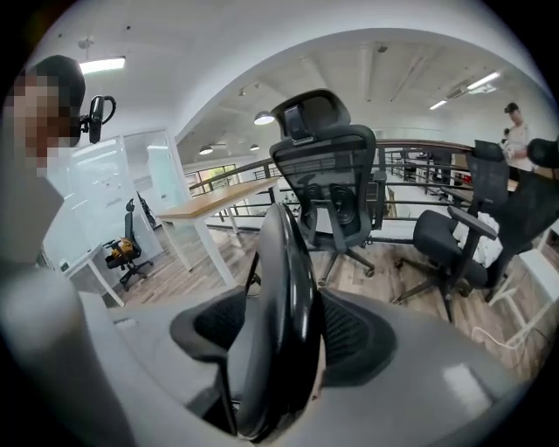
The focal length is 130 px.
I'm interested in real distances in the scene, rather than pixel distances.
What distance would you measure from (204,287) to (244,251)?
62.9cm

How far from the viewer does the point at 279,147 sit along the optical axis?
601 millimetres

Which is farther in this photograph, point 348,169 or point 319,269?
point 319,269

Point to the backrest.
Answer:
(285, 323)

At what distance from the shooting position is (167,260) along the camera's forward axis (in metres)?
1.73

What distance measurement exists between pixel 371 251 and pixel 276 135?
21.835 feet

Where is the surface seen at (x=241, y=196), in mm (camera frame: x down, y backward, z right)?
(-188, -919, -293)

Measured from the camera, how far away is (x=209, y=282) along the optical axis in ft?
3.81

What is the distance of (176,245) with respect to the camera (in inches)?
48.57

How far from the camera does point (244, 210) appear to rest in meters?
2.35

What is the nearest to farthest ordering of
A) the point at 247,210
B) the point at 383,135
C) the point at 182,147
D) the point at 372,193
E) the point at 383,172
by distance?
the point at 383,172 → the point at 372,193 → the point at 247,210 → the point at 182,147 → the point at 383,135

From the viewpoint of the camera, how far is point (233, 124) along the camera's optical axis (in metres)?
4.76

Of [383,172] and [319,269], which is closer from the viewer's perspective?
[383,172]

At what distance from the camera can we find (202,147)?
4.13 meters

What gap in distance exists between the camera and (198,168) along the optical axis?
4.68 meters

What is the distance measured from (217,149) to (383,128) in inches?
287.09

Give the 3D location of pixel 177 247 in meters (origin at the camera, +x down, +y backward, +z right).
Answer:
(0.279, -1.241, -1.173)

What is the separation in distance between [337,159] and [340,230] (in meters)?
0.39
